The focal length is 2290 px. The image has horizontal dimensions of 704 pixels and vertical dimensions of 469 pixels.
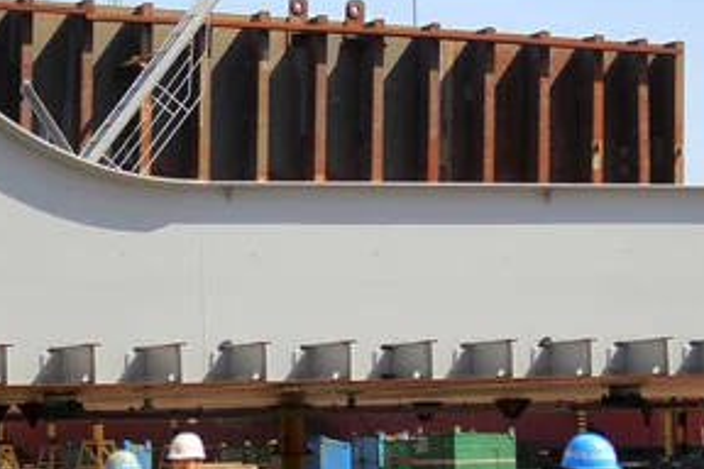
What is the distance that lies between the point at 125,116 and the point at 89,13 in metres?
2.83

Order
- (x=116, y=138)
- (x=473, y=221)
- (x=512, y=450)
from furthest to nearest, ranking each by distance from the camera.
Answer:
(x=512, y=450)
(x=116, y=138)
(x=473, y=221)

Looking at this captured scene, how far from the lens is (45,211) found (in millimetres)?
24054

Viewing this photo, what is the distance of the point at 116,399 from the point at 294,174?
704 cm

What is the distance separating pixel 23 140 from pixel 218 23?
9.03m

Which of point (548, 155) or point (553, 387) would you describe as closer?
point (553, 387)

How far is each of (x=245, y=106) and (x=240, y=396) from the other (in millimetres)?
6566

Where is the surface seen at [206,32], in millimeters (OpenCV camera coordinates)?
(-2019, -2798, 31805)

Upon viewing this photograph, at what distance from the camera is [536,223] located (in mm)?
26086

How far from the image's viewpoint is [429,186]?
25449 millimetres

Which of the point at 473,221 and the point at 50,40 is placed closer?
the point at 473,221

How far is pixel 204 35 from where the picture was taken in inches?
1258

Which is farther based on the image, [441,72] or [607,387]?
[441,72]

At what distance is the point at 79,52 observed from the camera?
32015 millimetres

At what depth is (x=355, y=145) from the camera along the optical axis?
33397 mm

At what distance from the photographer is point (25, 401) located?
25.4m

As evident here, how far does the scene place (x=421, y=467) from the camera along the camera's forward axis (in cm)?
6726

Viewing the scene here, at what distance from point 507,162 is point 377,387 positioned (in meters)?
8.92

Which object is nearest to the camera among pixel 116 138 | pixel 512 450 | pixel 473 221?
pixel 473 221

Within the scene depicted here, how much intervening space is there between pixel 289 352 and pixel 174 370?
1366 millimetres

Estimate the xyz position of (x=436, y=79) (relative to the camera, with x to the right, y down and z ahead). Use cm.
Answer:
(123, -227, 3354)

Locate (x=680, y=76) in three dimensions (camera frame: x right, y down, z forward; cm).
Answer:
(517, -248, 3615)

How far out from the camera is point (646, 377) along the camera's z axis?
85.9ft
